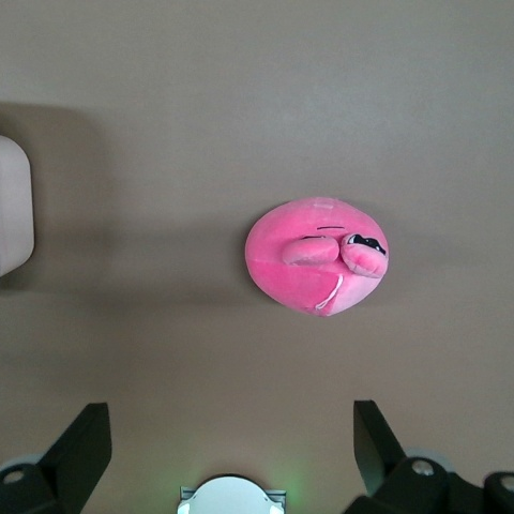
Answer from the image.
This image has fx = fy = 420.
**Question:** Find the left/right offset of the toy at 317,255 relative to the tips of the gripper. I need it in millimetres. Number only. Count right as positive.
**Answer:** +74

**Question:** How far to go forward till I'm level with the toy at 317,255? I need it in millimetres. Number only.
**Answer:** 276

